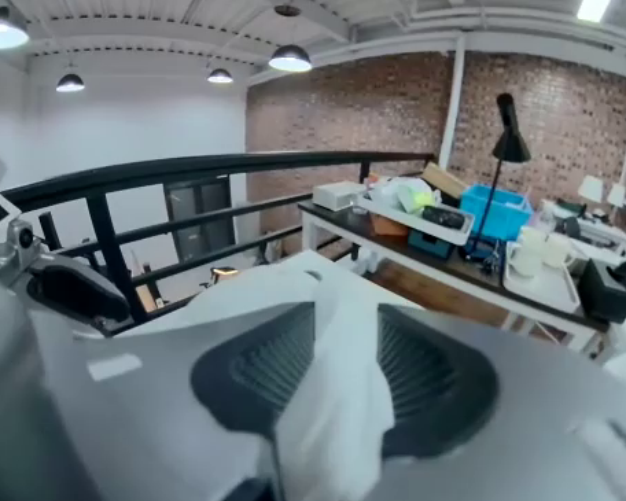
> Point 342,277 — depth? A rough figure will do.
49cm.
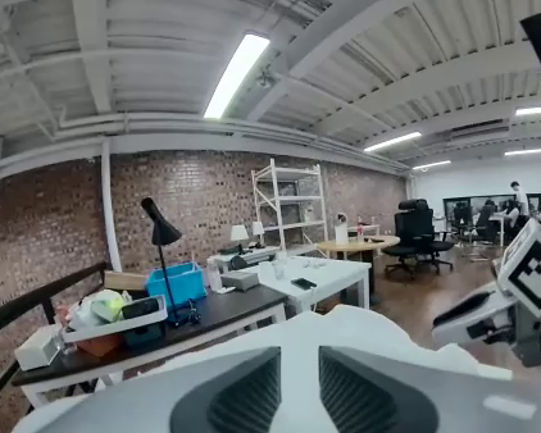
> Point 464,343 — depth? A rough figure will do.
13cm.
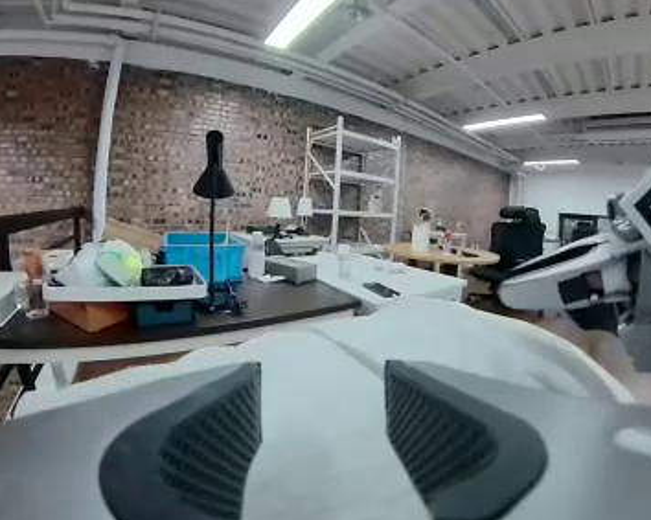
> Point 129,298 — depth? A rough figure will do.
54cm.
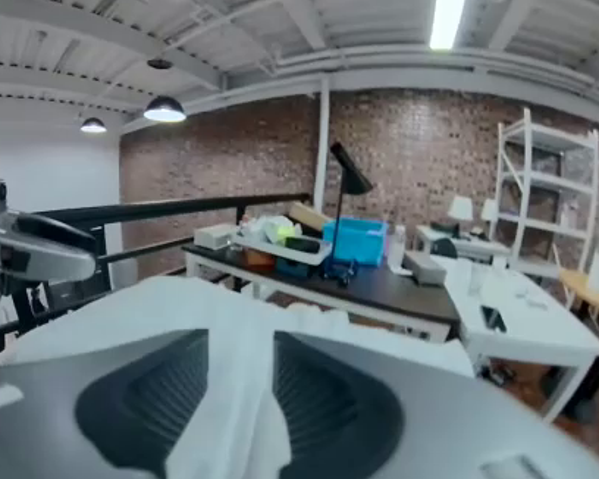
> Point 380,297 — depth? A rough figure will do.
76cm.
